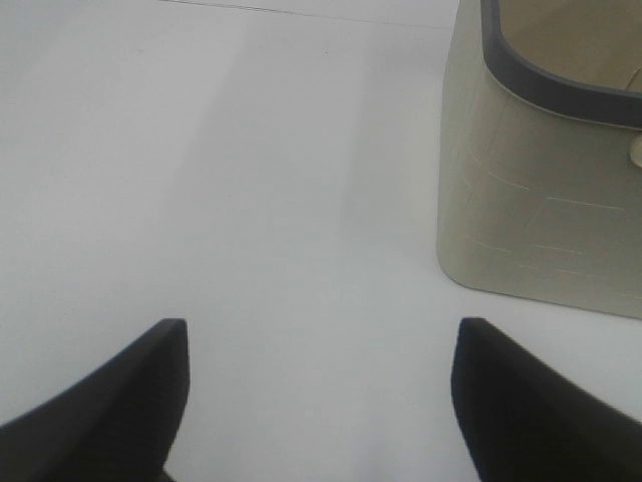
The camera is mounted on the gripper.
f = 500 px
the beige basket near 521,200 left-right relation to gripper ... right
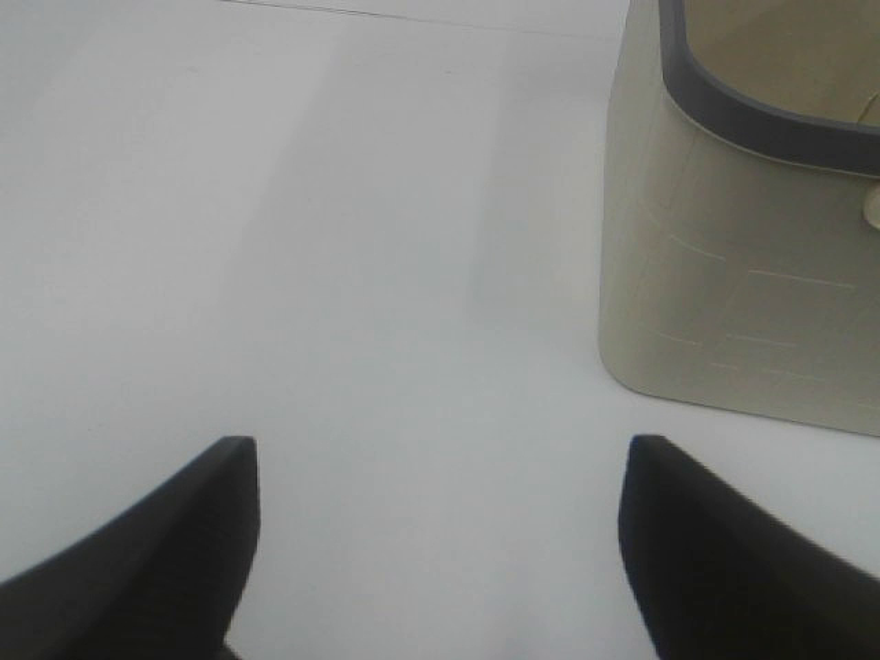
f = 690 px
the beige basket near 743,275 left-right relation to gripper ... right
